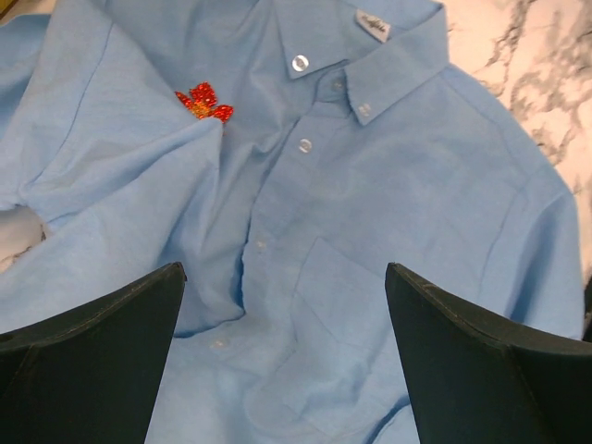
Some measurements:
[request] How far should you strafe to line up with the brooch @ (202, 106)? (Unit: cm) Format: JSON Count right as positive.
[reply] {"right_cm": -6.4}
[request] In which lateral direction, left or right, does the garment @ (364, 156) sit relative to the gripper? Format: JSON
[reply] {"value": "right"}
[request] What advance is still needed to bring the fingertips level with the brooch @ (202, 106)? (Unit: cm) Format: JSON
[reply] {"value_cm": 15.6}
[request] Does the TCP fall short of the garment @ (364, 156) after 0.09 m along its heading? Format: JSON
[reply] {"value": true}
